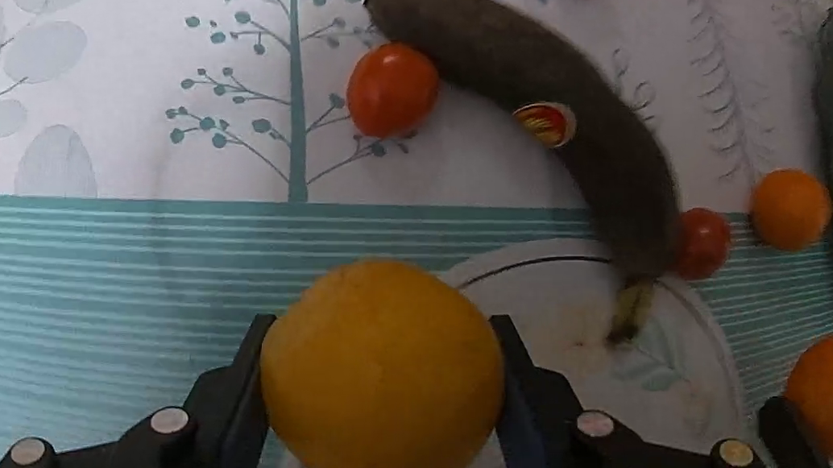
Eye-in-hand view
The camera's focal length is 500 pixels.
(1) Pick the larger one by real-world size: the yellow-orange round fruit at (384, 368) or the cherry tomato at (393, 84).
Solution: yellow-orange round fruit
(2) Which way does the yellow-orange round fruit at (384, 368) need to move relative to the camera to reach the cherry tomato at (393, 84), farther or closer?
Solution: farther
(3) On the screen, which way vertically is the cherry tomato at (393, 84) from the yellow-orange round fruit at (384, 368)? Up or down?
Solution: up
